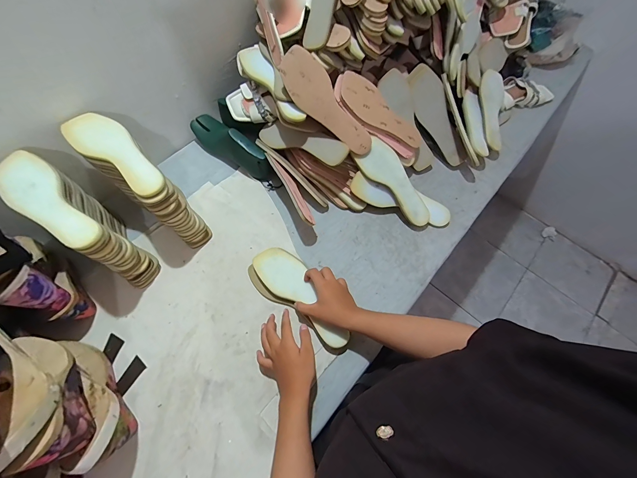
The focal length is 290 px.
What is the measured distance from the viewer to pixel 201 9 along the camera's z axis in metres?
0.593

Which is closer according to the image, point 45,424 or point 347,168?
point 45,424

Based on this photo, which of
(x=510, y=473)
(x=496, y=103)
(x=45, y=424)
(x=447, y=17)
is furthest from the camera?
(x=496, y=103)

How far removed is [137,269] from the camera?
54.4cm

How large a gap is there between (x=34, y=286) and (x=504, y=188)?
1771 mm

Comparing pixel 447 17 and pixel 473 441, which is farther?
pixel 447 17

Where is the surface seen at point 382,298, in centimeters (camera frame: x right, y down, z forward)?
(13.3, 12.5, 59.7)

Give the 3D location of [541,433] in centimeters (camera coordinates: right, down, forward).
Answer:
(14.7, 12.9, 19.0)

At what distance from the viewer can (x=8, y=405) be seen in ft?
1.093

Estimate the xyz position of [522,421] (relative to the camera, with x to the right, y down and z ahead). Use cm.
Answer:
(14.3, 12.8, 20.0)

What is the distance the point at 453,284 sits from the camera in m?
1.386

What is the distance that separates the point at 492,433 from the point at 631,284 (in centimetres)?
175.1

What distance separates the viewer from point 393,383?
0.289m

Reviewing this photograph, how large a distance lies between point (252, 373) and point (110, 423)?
213mm

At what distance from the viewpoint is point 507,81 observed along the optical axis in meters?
0.834

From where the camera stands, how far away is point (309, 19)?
1.849 ft

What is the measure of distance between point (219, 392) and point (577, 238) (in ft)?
5.768

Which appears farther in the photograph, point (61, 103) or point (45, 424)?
point (61, 103)

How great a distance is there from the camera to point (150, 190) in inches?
18.27

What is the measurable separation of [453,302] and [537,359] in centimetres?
124.0

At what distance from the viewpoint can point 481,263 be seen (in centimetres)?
143.8

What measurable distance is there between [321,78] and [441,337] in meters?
0.514

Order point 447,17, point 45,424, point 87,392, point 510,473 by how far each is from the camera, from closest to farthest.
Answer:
point 510,473
point 45,424
point 87,392
point 447,17
